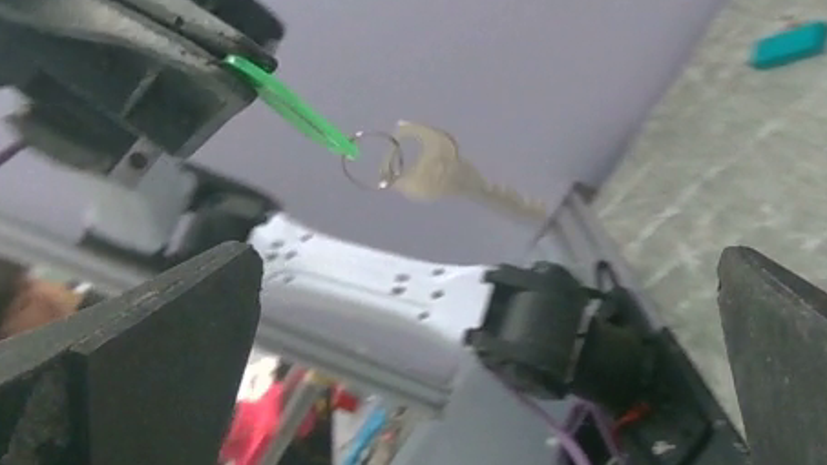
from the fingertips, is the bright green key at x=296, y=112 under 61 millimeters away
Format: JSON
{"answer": false}
